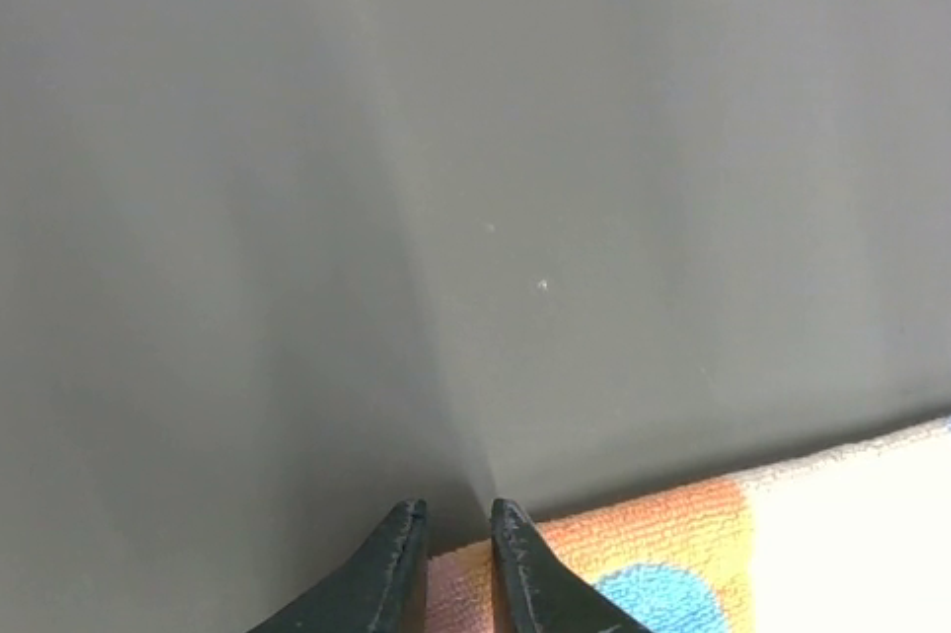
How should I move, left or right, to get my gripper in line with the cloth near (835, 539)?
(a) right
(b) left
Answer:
a
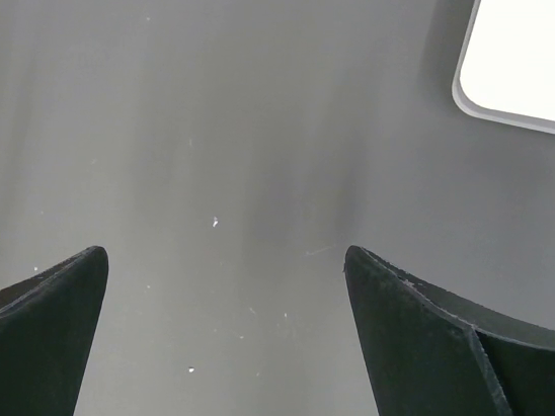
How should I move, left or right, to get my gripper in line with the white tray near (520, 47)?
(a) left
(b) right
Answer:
b
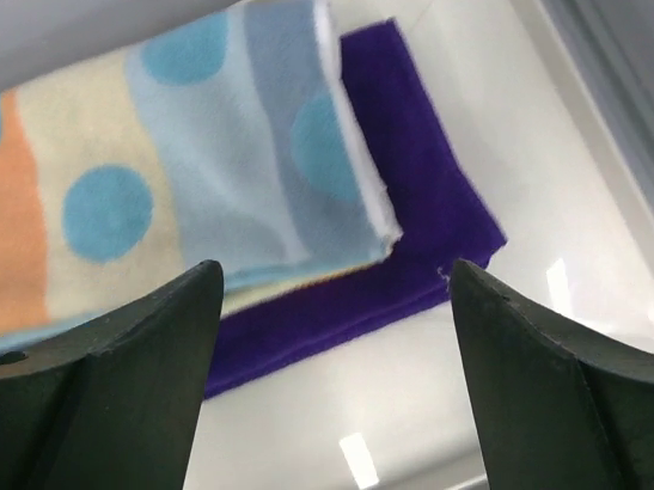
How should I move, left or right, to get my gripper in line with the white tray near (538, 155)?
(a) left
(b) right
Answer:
b
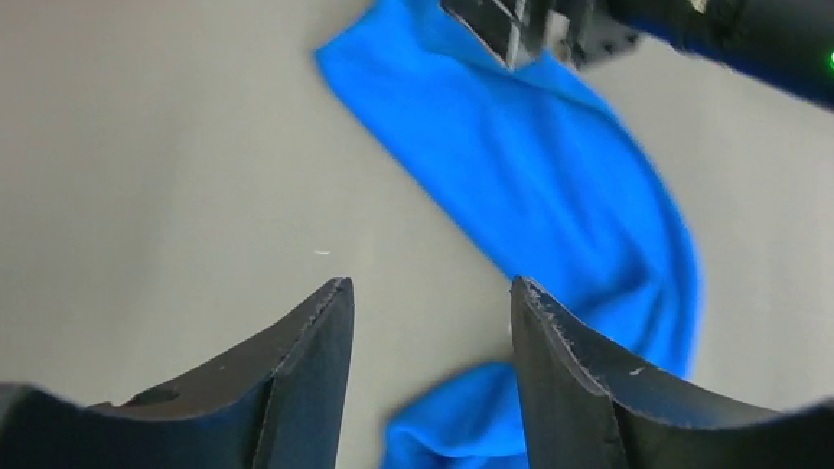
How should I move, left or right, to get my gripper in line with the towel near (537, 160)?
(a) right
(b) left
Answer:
a
